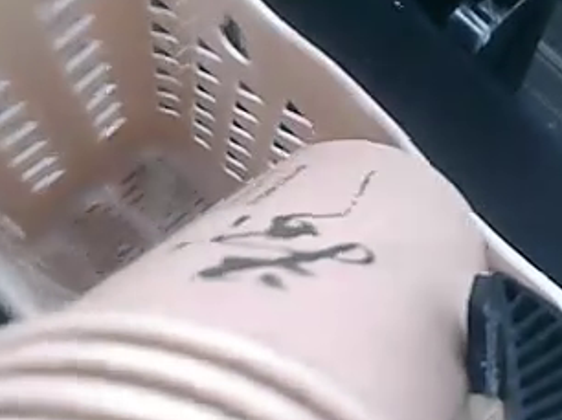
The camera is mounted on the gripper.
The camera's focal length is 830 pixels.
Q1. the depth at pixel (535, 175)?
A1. Estimated at 376 millimeters.

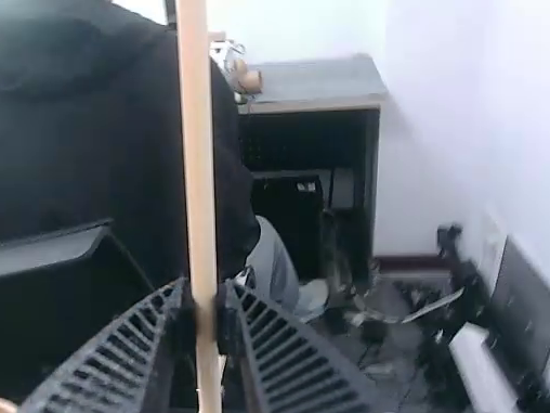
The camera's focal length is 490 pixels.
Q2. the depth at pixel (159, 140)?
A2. Estimated at 476 millimeters.

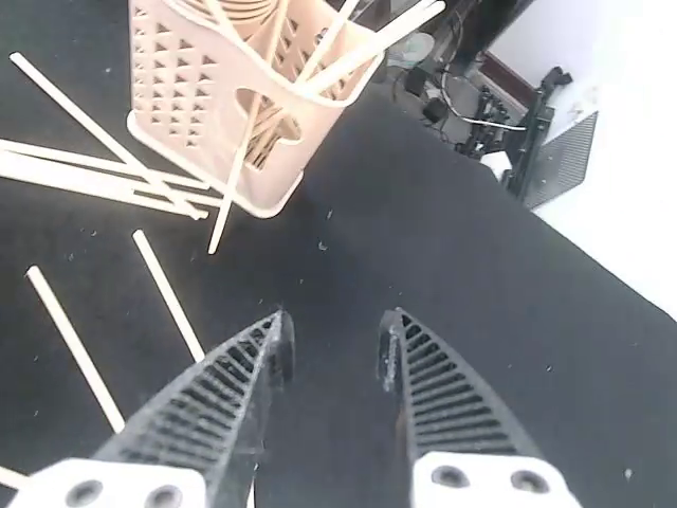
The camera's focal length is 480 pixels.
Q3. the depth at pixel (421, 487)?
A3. Estimated at 76 millimeters.

